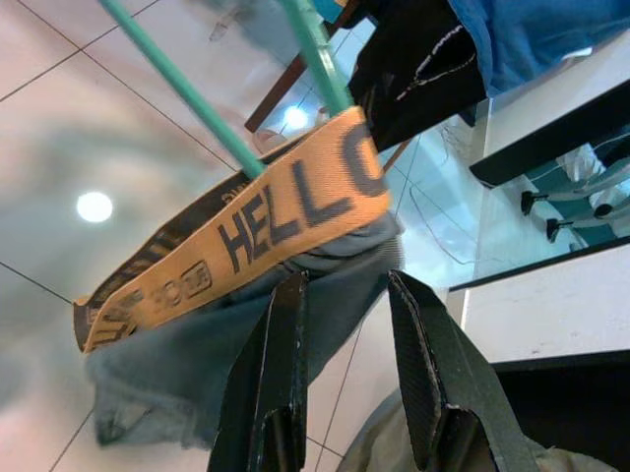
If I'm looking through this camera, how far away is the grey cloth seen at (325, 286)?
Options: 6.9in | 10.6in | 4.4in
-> 4.4in
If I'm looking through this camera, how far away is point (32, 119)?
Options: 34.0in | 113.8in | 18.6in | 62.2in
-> 34.0in
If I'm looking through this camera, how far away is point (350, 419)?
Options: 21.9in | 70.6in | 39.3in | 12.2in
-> 39.3in
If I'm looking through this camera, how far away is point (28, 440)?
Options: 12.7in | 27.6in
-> 27.6in
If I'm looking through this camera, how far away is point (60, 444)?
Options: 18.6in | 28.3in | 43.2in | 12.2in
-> 28.3in
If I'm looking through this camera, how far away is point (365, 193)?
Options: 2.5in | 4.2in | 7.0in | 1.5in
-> 4.2in
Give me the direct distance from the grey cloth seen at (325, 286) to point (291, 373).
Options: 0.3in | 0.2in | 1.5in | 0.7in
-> 1.5in
